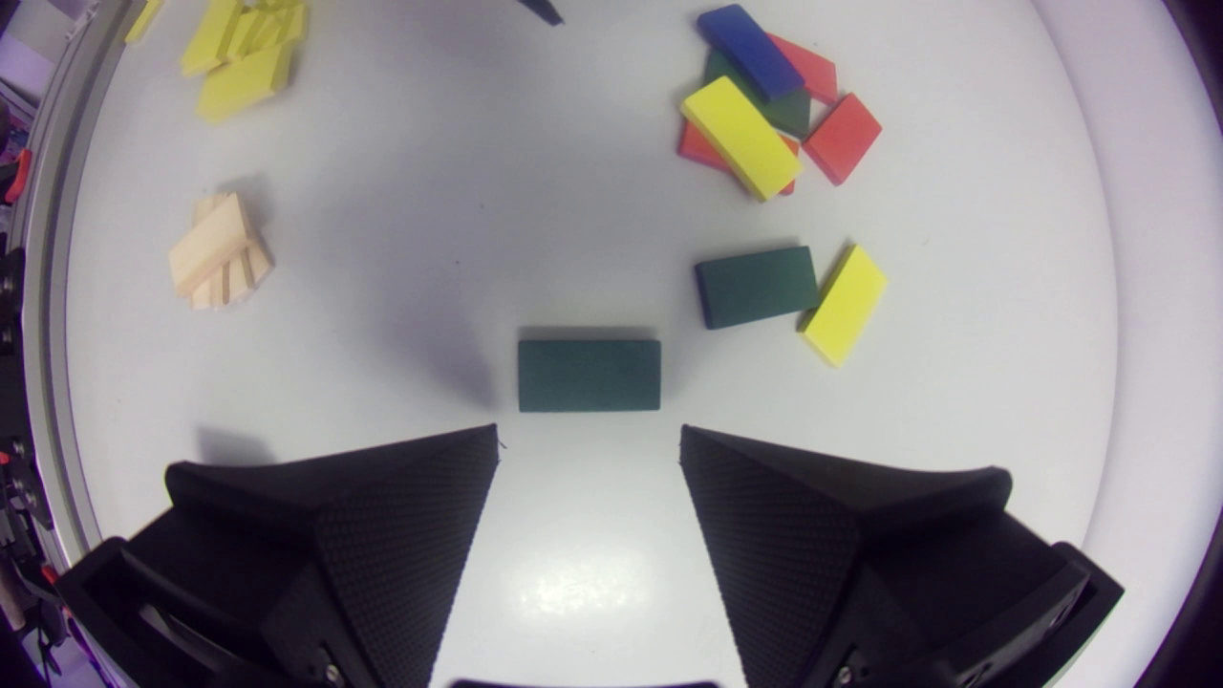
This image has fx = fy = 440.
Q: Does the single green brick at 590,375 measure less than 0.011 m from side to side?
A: No.
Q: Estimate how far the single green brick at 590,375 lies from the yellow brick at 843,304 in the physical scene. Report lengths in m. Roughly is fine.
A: 0.09 m.
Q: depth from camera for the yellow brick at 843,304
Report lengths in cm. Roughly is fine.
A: 14 cm.
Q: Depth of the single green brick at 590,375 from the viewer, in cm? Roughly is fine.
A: 13 cm.
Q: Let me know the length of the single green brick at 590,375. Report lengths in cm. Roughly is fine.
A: 4 cm.
